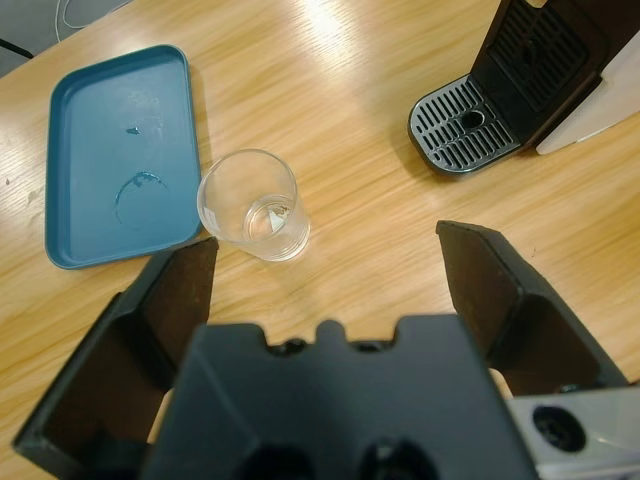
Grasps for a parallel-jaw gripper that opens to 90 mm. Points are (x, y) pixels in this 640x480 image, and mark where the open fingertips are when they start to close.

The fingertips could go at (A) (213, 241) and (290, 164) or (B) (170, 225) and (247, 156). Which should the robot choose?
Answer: A

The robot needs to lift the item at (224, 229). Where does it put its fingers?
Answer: [[209, 241], [297, 164]]

